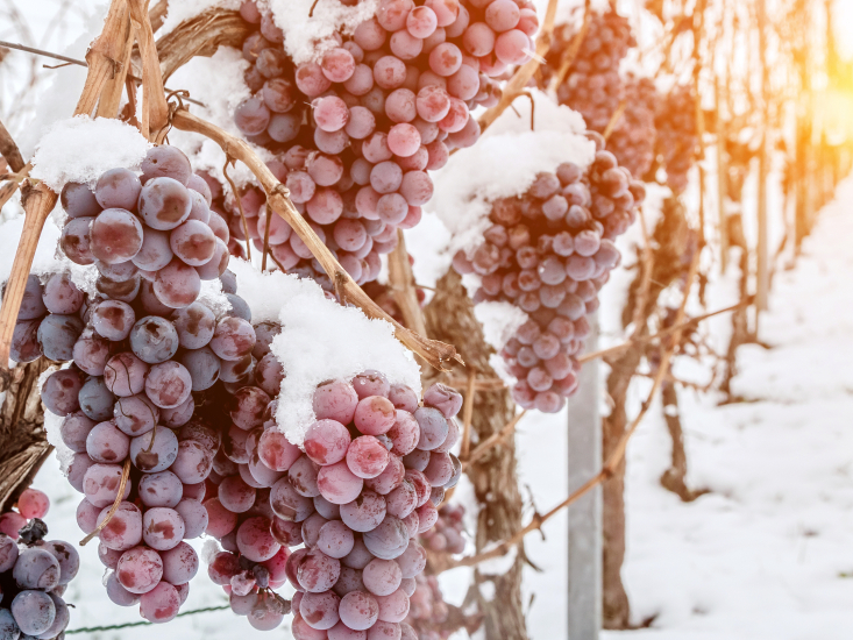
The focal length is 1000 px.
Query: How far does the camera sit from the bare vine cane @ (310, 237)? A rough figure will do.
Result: About 12 in.
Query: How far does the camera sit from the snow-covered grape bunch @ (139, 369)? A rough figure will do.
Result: About 11 in.
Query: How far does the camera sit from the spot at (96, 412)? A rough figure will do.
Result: About 11 in.
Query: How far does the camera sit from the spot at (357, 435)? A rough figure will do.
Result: About 11 in.
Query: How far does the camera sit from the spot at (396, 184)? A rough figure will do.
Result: About 16 in.
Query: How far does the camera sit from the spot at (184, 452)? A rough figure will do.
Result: About 11 in.
